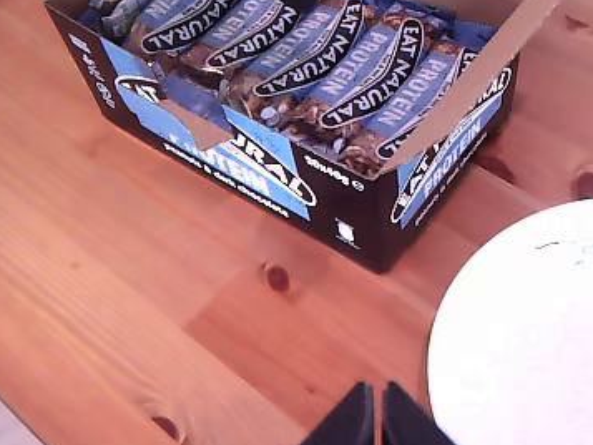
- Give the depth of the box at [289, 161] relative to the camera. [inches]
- About 14.7 in
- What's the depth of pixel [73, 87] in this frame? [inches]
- About 21.3 in
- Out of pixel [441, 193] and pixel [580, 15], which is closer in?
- Pixel [441, 193]
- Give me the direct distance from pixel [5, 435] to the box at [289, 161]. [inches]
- About 8.0 in
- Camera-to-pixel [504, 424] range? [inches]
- About 13.6 in
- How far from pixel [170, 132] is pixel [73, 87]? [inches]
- About 5.1 in
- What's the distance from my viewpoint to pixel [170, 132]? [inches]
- About 17.7 in
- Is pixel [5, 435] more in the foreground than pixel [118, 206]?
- Yes
